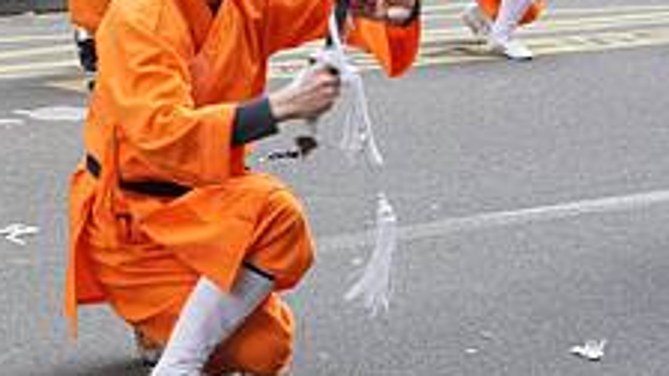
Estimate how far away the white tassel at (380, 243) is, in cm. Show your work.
Edges: (393, 206), (362, 307)
Actual size ~ 24.0 cm
Size in the image = sqrt((393 - 362)**2 + (307 - 206)**2) = 106 px
Focal length ~ 2030 px
Depth = focal length * actual size / size in the image = 2030 * 24.0 / 106 = 459.6 cm
